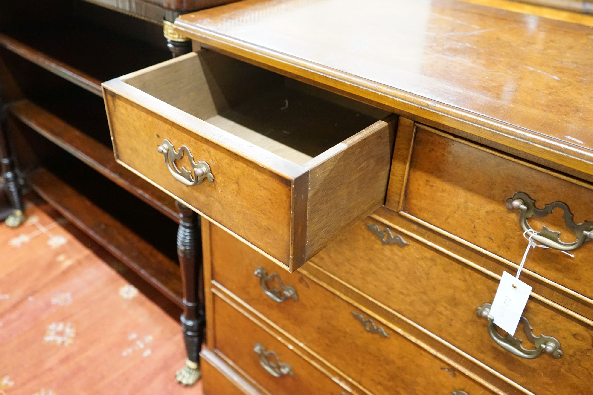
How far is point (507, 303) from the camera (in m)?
0.56
